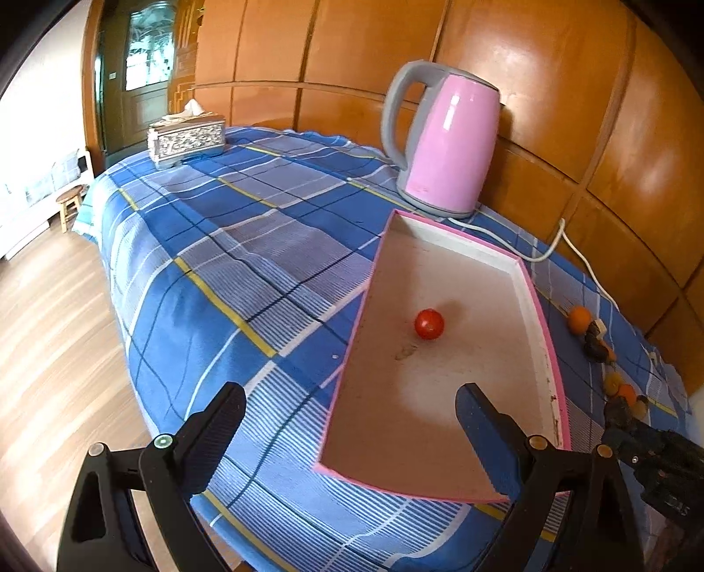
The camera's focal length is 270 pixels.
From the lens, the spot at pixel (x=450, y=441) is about 16.3 cm away.
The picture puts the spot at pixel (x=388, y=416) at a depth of 17.1 cm.
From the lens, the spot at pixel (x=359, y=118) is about 56.9 cm away.
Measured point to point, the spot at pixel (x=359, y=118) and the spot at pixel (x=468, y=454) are 71.9 cm apart.
